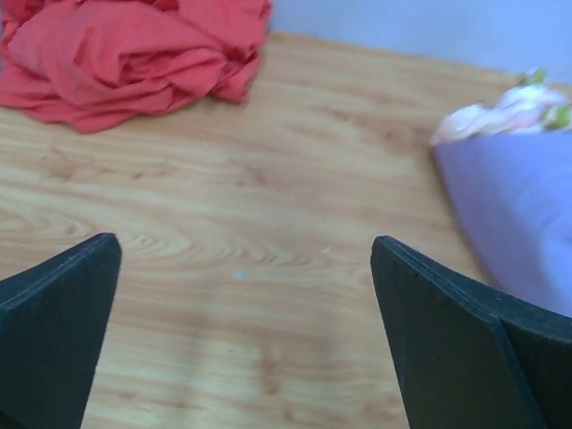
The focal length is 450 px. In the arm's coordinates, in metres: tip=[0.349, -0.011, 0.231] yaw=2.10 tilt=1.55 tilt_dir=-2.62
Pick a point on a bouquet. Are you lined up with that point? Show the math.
Bouquet: at (556, 167)
Where the gripper would land if lowered straight down: (212, 398)
Error right in the picture ≈ 0.264 m
Error up in the picture ≈ 0.157 m
Picture right, in the arm's axes = (cos(yaw), sin(yaw)) = (cos(2.10), sin(2.10)) = (-0.505, 0.863)
Picture up, in the arm's axes = (-sin(yaw), cos(yaw)) = (-0.863, -0.505)
Move = error right * picture right + error up * picture up = 0.264 * (-0.505, 0.863) + 0.157 * (-0.863, -0.505) = (-0.269, 0.149) m
Target = tip + move = (0.349, -0.011) + (-0.269, 0.149) = (0.080, 0.138) m
Distance to move = sqrt((-0.269)^2 + 0.149^2) = 0.308 m
Lined up (within 0.02 m)? 0.308 >= 0.02, so no
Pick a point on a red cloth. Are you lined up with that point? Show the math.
Red cloth: at (133, 35)
Where the gripper would land if lowered straight down: (212, 398)
Error right in the picture ≈ -0.095 m
Error up in the picture ≈ 0.286 m
Picture right, in the arm's axes = (cos(yaw), sin(yaw)) = (cos(2.10), sin(2.10)) = (-0.505, 0.863)
Picture up, in the arm's axes = (-sin(yaw), cos(yaw)) = (-0.863, -0.505)
Move = error right * picture right + error up * picture up = -0.095 * (-0.505, 0.863) + 0.286 * (-0.863, -0.505) = (-0.199, -0.226) m
Target = tip + move = (0.349, -0.011) + (-0.199, -0.226) = (0.150, -0.237) m
Distance to move = sqrt((-0.199)^2 + (-0.226)^2) = 0.301 m
Lined up (within 0.02 m)? 0.301 >= 0.02, so no
